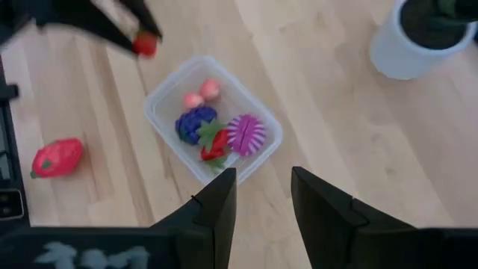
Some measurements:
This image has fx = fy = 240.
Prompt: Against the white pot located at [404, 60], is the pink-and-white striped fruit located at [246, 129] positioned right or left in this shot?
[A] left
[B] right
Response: [A] left

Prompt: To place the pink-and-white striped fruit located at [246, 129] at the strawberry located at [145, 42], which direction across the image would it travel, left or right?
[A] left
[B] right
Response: [A] left

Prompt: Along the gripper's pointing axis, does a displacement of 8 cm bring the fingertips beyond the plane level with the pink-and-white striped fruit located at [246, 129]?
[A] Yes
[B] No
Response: [B] No

